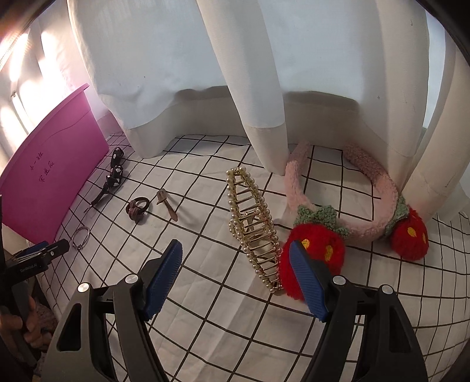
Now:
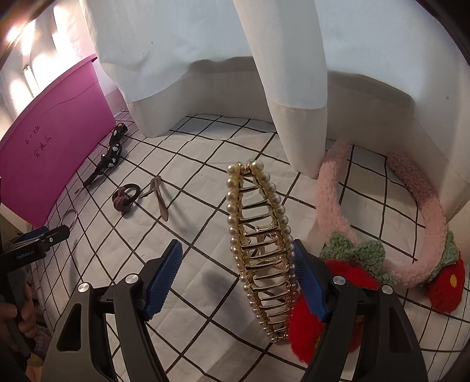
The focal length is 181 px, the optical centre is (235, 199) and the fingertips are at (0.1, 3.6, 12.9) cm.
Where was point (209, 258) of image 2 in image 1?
[215, 240]
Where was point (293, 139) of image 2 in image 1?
[263, 149]
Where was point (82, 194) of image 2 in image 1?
[91, 212]
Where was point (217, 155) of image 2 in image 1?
[208, 167]
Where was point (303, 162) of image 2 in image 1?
[274, 164]
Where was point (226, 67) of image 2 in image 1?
[206, 95]
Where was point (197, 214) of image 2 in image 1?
[200, 212]
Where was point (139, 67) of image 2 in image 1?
[135, 98]
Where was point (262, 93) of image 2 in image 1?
[236, 114]
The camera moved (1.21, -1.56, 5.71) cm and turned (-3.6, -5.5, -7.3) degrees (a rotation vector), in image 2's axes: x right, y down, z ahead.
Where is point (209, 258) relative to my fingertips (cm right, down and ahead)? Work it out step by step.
Match in image 1: (215, 240)
Lens distortion: small
Without the rotation = (215, 240) rotated by (3.6, 5.5, 7.3) degrees = (228, 226)
Parallax in y = 226 − 258 = -32 px
Pixels from centre = 226 − 199 = 27 px
Depth = (focal length × move down − pixels from centre × move ahead) / parallax = (181 × (-1.56) − 27 × 5.71) / (-32) = (-282.36 − 154.17) / (-32) = -436.53 / (-32) = 13.6 cm
Right of the camera ≈ -2.0 cm
Down from the camera ≈ 4.6 cm
Offset = (right, down, depth) − fingertips = (-2.0, 4.6, 13.6) − (0.1, 3.6, 12.9) = (-2.1, 1.0, 0.7) cm
If I closed now, would that point be between the fingertips? maybe
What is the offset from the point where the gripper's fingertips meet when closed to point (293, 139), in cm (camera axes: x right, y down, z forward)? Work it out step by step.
Match in image 1: (263, 149)
Lens distortion: small
Without the rotation = (263, 149) rotated by (3.6, 5.5, 7.3) degrees = (289, 141)
Parallax in x = 289 − 293 = -4 px, too small to triangulate
Depth ≈ 14.1 cm
Right of the camera ≈ 4.8 cm
Down from the camera ≈ -5.0 cm
Offset = (right, down, depth) − fingertips = (4.8, -5.0, 14.1) − (0.1, 3.6, 12.9) = (4.7, -8.6, 1.2) cm
If I closed now, would that point be between the fingertips? no
